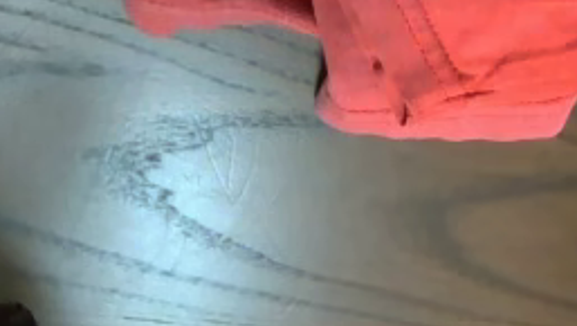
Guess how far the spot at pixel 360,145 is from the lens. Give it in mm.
Close to 263 millimeters.
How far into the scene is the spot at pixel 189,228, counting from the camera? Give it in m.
About 0.272 meters.
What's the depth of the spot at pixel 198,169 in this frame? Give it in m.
0.260 meters or so.
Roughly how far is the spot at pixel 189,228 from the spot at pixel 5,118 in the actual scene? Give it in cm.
7.2 centimeters or so.
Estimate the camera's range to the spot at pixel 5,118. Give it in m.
It's 0.240 meters away.
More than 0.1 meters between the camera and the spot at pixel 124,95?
yes
